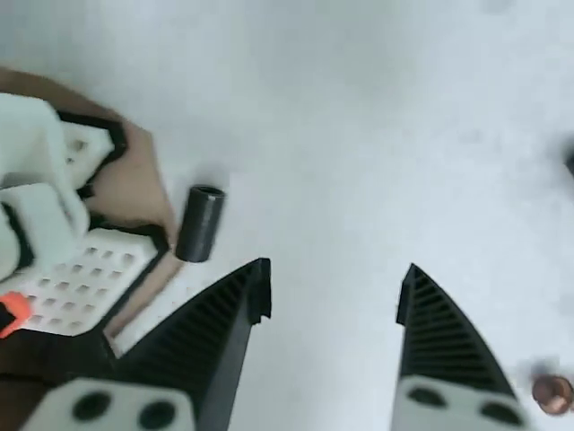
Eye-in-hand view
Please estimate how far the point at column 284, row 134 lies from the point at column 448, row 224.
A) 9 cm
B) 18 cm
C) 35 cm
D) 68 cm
A) 9 cm
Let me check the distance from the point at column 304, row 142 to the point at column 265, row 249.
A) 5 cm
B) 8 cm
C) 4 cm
A) 5 cm
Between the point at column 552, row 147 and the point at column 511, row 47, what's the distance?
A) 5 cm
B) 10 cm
A) 5 cm
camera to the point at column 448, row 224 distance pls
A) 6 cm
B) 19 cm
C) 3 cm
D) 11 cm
B) 19 cm
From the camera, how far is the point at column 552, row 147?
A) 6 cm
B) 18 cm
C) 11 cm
B) 18 cm
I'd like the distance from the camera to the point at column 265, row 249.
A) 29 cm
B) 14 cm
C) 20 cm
C) 20 cm
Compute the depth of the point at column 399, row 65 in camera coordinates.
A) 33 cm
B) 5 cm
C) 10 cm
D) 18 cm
D) 18 cm
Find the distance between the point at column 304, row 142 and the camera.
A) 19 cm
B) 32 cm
A) 19 cm
